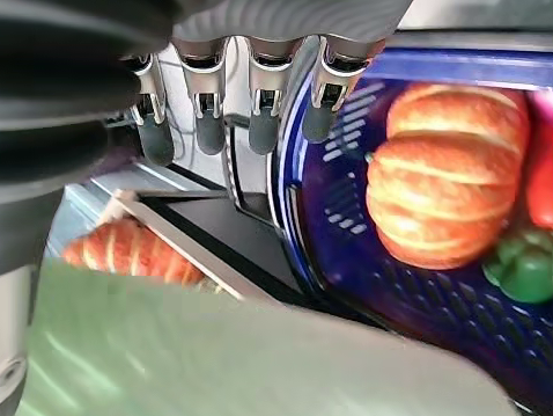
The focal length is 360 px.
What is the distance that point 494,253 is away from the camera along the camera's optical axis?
437 mm

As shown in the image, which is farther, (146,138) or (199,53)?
(146,138)

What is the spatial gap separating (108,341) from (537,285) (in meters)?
0.45

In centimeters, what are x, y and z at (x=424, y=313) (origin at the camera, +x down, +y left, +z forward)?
(12.9, -17.8, 45.9)

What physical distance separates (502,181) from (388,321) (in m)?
0.20

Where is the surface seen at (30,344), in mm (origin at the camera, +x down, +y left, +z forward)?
(34, 62, 84)

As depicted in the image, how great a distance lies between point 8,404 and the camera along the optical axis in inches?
2.85

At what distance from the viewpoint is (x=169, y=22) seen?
60 mm

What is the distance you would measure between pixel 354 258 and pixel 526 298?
0.611 feet

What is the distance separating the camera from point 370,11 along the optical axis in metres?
0.09

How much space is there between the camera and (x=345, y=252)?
49.6 cm

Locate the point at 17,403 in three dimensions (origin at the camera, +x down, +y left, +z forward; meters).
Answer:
(0.046, 0.061, 0.077)

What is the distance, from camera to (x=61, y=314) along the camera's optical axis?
94 millimetres

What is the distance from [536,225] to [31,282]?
46.1 cm

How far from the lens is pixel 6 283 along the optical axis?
0.187 feet

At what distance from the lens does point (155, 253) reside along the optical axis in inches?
21.43

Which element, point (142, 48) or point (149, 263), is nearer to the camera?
point (142, 48)

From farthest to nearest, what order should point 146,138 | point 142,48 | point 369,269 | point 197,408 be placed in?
point 369,269 > point 146,138 > point 197,408 > point 142,48

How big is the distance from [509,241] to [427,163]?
0.14 meters

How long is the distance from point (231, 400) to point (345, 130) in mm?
368

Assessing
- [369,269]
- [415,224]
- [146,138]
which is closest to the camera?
[146,138]

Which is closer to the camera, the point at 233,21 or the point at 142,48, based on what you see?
the point at 142,48

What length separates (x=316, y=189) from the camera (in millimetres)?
443
